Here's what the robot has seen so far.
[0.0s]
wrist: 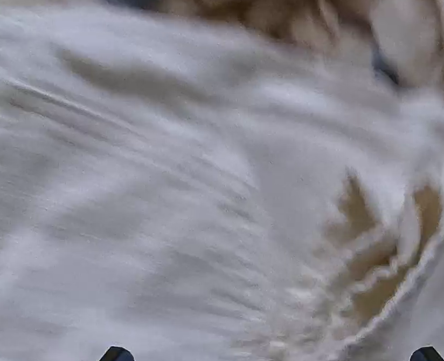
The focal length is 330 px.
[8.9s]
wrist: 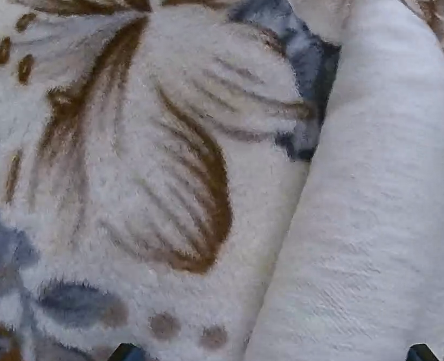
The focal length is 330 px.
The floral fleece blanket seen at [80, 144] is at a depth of 10.0 cm.
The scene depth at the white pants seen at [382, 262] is 9.2 cm.
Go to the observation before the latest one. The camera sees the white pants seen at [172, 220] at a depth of 13.3 cm.
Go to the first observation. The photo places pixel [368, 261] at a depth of 13.7 cm.
